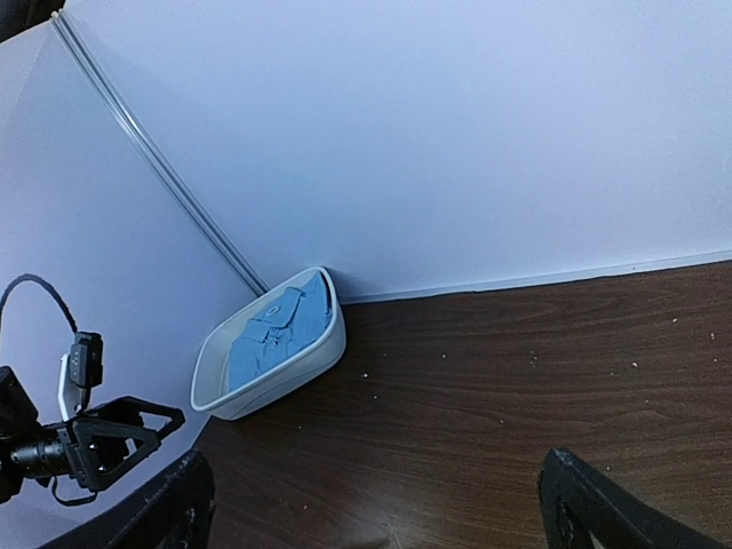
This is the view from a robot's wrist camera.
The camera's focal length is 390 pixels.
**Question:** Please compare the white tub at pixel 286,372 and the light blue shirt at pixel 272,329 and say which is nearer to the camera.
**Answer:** the white tub

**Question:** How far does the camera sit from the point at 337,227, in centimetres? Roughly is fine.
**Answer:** 73 cm

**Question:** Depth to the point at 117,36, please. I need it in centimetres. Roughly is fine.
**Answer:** 57 cm

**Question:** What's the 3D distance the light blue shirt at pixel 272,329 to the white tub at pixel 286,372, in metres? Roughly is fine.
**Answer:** 0.15 m

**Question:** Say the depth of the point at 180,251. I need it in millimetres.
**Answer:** 822 mm

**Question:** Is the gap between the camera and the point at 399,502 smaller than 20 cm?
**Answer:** no

